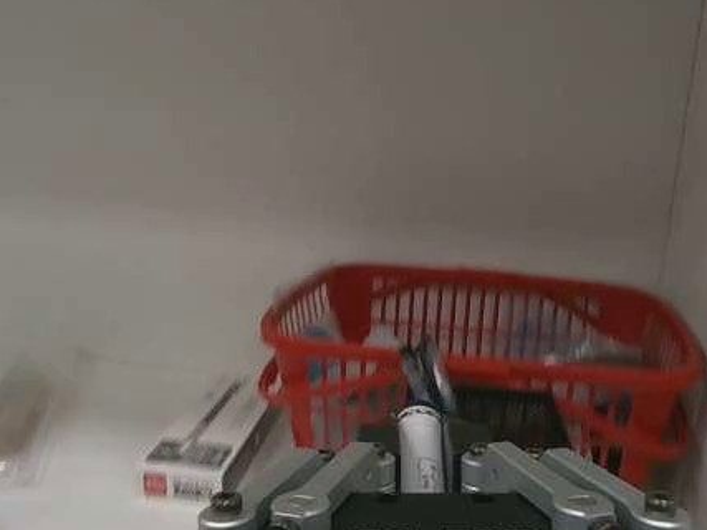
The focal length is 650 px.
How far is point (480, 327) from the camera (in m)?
0.505
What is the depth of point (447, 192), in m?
0.498
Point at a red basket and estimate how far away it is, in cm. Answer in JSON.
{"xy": [492, 323], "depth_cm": 50.3}
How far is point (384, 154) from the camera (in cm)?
49.9
